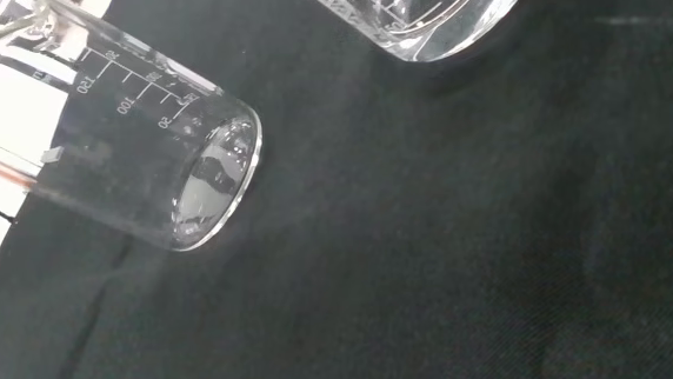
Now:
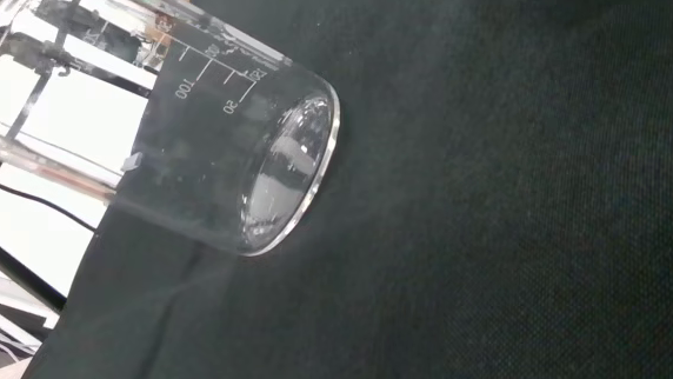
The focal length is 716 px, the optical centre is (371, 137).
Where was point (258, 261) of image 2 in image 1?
[187, 256]
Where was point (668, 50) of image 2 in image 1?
[493, 126]
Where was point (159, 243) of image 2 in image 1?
[88, 233]
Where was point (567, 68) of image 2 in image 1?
[432, 128]
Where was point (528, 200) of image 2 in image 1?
[399, 222]
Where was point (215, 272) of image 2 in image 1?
[147, 262]
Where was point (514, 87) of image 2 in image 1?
[396, 136]
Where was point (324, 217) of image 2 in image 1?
[246, 222]
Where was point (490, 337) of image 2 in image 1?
[367, 316]
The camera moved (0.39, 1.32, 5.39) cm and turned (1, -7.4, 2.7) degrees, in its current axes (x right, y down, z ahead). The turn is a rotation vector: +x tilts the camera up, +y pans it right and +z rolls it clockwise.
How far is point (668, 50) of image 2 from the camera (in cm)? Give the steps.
In image 1: (493, 126)
Lens distortion: small
With the camera's turn undone = (493, 126) rotated by (-1, 7.4, -2.7) degrees = (590, 130)
Disparity in y = 130 - 50 = 80 px
Pixels from centre = 130 - 137 = -7 px
Depth = (focal length * move down - pixels from centre * move ahead) / disparity = (716 * 1.32 - (-7) * 5.39) / 80 = (945.12 - (-37.73)) / 80 = 982.85 / 80 = 12.3 cm
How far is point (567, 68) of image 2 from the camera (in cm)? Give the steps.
In image 1: (432, 128)
Lens distortion: small
With the camera's turn undone = (432, 128) rotated by (-1, 7.4, -2.7) degrees = (526, 135)
Disparity in y = 135 - 68 = 67 px
Pixels from centre = 135 - 137 = -2 px
Depth = (focal length * move down - pixels from centre * move ahead) / disparity = (716 * 1.32 - (-2) * 5.39) / 67 = (945.12 - (-10.78)) / 67 = 955.9 / 67 = 14.3 cm
